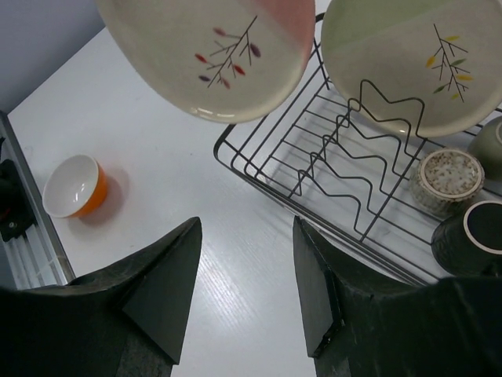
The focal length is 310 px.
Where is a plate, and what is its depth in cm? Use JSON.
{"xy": [225, 59], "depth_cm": 27.8}
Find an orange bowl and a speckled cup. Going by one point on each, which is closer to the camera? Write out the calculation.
Orange bowl: pixel (75, 188), depth: about 55.8 cm
Speckled cup: pixel (447, 180), depth: about 33.1 cm
Compare the depths: 33.1 < 55.8
Closer to the camera: speckled cup
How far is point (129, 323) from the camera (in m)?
0.07
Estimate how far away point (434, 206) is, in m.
0.34
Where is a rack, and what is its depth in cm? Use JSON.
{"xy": [314, 155], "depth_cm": 45.6}
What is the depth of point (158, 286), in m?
0.09
